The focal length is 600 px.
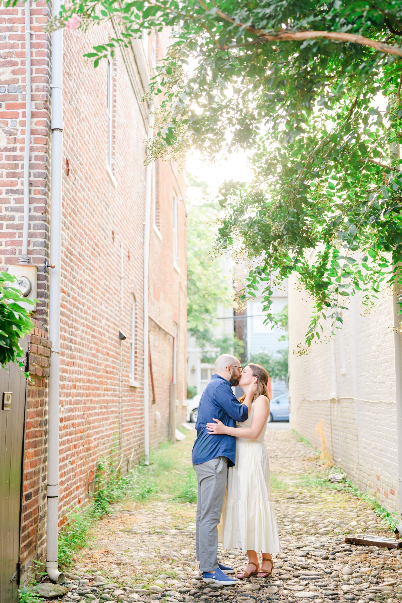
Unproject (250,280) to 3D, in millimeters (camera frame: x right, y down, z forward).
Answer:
(465, -200, 5657)

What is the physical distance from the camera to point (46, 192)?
17.8ft

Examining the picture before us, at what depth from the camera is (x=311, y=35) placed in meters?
3.24

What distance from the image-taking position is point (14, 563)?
4.27 meters

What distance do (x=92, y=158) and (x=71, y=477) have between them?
12.8 ft

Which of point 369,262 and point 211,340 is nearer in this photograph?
point 369,262

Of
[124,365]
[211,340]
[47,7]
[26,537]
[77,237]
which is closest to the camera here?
[26,537]

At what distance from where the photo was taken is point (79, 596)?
4737mm

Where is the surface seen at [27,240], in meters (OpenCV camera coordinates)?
(-1.54, -0.54, 5.34)

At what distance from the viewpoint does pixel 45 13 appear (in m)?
5.55

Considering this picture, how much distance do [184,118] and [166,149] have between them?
30 cm

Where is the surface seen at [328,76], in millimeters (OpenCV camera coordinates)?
(882, -1566, 4174)

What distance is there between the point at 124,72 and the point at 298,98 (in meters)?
7.36

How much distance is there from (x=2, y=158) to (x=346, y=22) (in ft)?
11.0

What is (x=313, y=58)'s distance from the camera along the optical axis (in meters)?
3.83

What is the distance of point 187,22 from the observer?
12.1 ft

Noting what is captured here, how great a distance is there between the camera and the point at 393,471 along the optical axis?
6.93 meters

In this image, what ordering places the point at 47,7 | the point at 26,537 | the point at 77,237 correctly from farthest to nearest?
the point at 77,237 > the point at 47,7 > the point at 26,537

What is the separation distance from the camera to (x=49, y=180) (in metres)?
5.52

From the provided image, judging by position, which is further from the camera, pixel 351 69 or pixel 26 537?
pixel 26 537

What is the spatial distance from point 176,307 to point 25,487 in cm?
1505

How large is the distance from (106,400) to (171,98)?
205 inches

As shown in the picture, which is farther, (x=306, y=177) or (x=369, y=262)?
(x=369, y=262)
